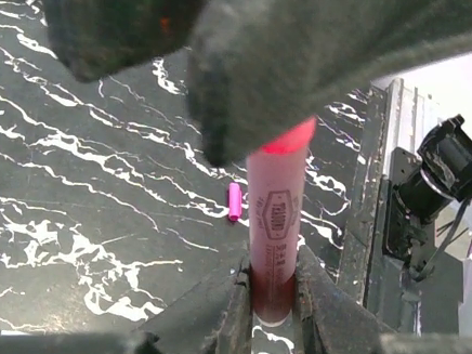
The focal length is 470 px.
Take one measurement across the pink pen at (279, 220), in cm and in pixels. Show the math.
True size ≈ 1.2 cm
Endpoints: (249, 216), (299, 223)
Size in the image = √((299 − 249)² + (223 − 216)²) = 50 px
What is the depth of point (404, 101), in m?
0.786
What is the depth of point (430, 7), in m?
0.068
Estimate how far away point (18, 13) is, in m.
0.534
